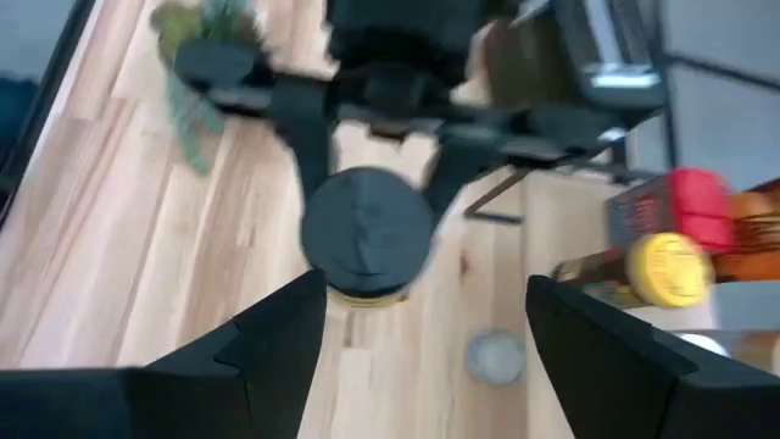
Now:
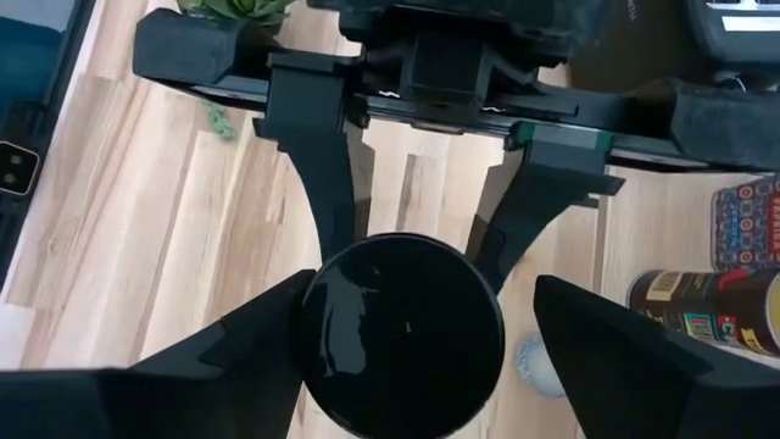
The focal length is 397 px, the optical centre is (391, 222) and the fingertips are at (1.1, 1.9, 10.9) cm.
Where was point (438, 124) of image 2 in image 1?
[388, 125]
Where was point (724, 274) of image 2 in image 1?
[608, 251]
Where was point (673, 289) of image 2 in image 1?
[578, 269]
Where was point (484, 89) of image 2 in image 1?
[419, 100]
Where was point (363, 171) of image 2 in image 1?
[335, 156]
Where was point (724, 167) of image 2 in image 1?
[576, 154]
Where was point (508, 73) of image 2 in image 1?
[434, 89]
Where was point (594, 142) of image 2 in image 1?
[490, 136]
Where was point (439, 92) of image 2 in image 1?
[390, 100]
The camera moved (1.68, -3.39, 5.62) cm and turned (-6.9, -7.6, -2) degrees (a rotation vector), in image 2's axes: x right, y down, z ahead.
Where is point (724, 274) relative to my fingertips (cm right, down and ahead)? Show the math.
Same point in image 1: (608, 251)
Lens distortion: small
Corrected for the turn = (608, 251) rotated by (6.9, 7.6, 2) degrees = (681, 213)
Disparity in y = 213 - 274 = -61 px
Pixels from centre = 213 - 222 = -9 px
Depth = (focal length * move down - pixels from centre * move ahead) / disparity = (397 * (-3.39) - (-9) * 5.62) / (-61) = (-1345.83 - (-50.58)) / (-61) = -1295.25 / (-61) = 21.2 cm
Right of the camera ≈ 18.0 cm
Down from the camera ≈ 2.9 cm
From the fingertips = (right, down, depth) - fingertips = (18.0, 2.9, 21.2) - (1.1, 1.9, 10.9) = (16.9, 1.0, 10.3) cm
Between the fingers? no
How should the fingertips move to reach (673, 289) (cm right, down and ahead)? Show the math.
Same point in image 1: (578, 269)
Lens distortion: small
Corrected for the turn = (578, 269) rotated by (6.9, 7.6, 2) degrees = (644, 231)
Disparity in y = 231 - 289 = -58 px
Pixels from centre = 231 - 222 = 9 px
Depth = (focal length * move down - pixels from centre * move ahead) / disparity = (397 * (-3.39) - 9 * 5.62) / (-58) = (-1345.83 - 50.58) / (-58) = -1396.41 / (-58) = 24.1 cm
Right of the camera ≈ 17.3 cm
Down from the camera ≈ 4.1 cm
From the fingertips = (right, down, depth) - fingertips = (17.3, 4.1, 24.1) - (1.1, 1.9, 10.9) = (16.2, 2.2, 13.2) cm
Between the fingers? no
